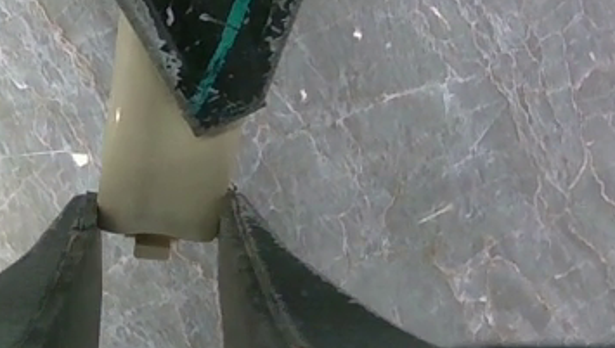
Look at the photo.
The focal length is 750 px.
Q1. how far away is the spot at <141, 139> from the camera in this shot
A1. Estimated at 5.2 inches.

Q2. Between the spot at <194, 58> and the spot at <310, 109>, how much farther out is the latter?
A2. Just about 5.1 inches.

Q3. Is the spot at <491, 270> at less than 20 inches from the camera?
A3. Yes

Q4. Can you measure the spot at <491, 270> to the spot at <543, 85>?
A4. 2.6 inches

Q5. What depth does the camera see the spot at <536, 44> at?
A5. The spot at <536, 44> sits about 10.4 inches away.

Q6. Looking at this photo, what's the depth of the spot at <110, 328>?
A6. Somewhere near 9.3 inches.

